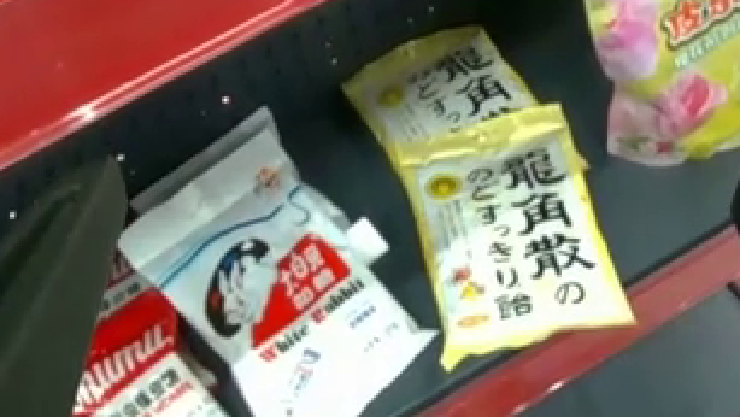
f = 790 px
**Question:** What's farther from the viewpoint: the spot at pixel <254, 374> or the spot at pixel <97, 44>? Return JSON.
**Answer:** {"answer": "spot at pixel <254, 374>"}

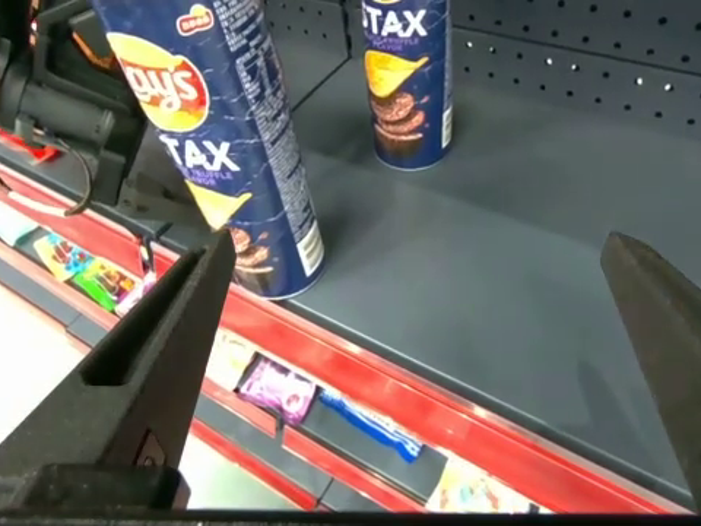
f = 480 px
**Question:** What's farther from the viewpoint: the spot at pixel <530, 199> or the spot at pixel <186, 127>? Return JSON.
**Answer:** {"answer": "spot at pixel <530, 199>"}

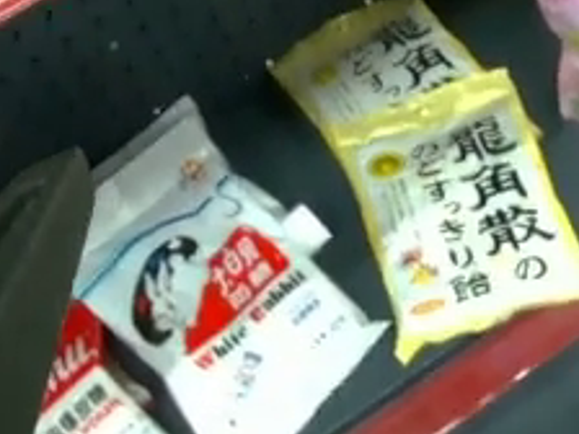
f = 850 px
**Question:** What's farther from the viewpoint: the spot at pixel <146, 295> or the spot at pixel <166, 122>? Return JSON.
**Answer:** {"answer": "spot at pixel <166, 122>"}

